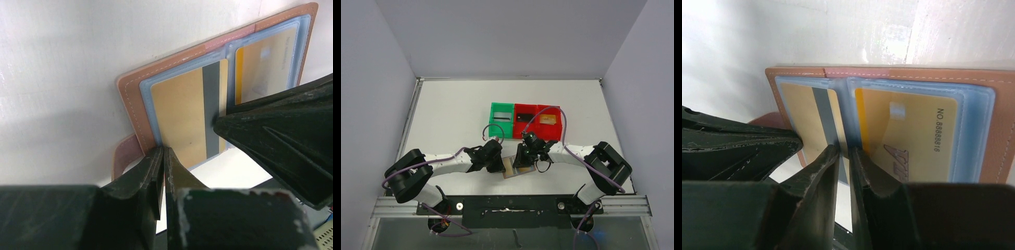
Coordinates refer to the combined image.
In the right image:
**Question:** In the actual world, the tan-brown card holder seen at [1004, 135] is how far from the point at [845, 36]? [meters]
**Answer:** 0.09 m

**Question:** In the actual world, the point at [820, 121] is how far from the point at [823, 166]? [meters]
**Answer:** 0.05 m

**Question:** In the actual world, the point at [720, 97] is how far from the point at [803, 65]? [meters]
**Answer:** 0.15 m

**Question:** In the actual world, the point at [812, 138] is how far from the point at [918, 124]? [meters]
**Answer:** 0.09 m

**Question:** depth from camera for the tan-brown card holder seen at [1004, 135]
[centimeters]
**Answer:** 9 cm

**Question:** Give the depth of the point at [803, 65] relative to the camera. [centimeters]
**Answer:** 14 cm

